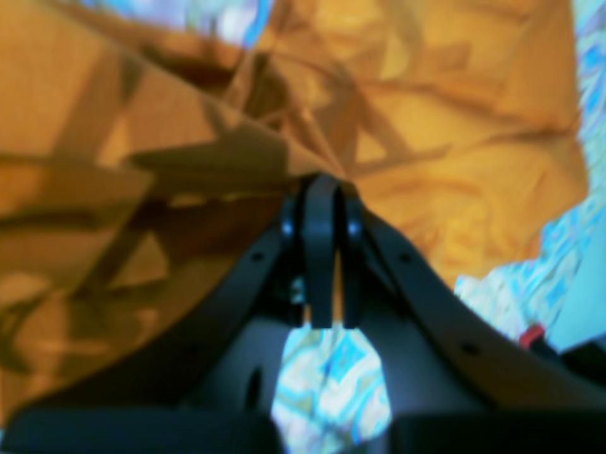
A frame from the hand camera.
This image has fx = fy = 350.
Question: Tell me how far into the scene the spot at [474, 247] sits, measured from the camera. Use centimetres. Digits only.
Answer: 21.5

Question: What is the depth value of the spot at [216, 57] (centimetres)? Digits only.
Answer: 13.1

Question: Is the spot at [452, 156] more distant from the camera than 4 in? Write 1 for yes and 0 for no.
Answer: 1

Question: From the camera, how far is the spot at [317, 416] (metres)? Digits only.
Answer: 0.234

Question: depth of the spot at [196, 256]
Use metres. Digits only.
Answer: 0.139

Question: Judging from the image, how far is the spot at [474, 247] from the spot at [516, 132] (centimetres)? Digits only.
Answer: 7.3

